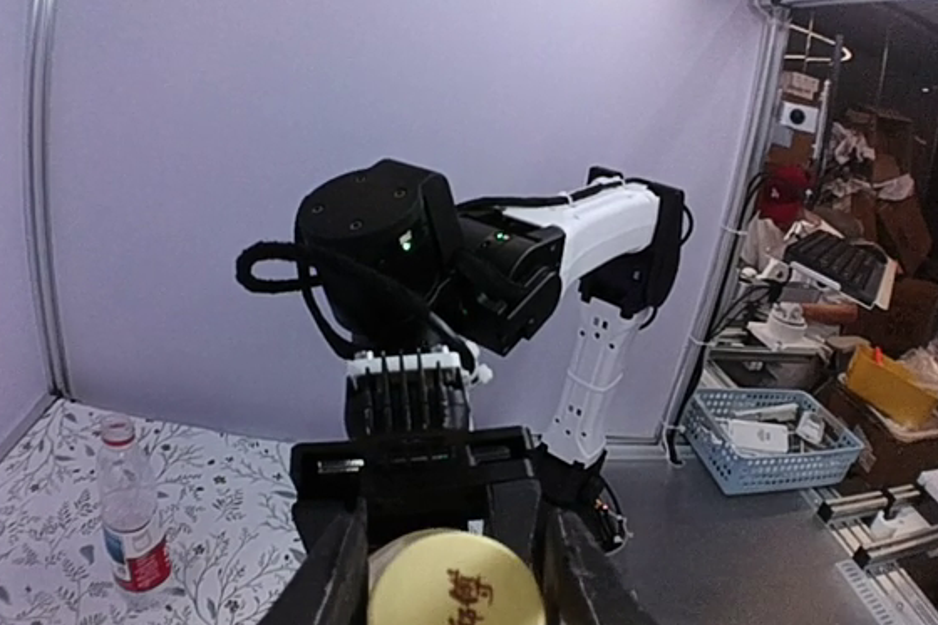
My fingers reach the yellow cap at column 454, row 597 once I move 0.0 cm to the left, 0.2 cm down and 1.2 cm back.
